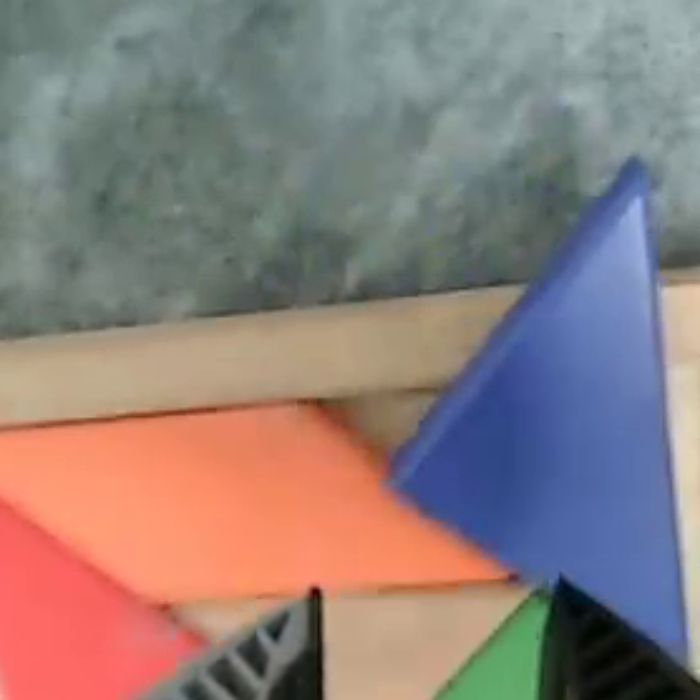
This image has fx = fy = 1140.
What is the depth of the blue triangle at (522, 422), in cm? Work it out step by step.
True size ≈ 2.9 cm
Opposite edges: (417, 431), (668, 410)
Size in pixels = √((668 - 417)² + (431 - 410)²) = 252 px
Depth = focal length × true size / size in pixels = 1140 × 2.9 / 252 = 13.1 cm
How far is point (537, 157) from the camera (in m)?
0.138
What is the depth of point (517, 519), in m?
0.137
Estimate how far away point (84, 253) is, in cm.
14.7
